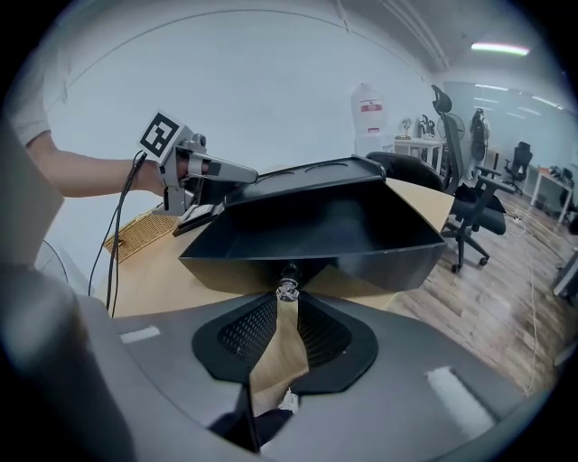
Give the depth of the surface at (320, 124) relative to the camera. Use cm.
About 94.4 cm.

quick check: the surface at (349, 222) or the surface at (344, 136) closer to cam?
The surface at (349, 222).

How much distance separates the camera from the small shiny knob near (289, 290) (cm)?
About 10.1 cm.

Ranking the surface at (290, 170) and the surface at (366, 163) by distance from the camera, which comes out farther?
The surface at (290, 170).

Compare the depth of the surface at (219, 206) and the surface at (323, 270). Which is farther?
The surface at (219, 206).

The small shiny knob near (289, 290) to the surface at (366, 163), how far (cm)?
About 22.3 cm.

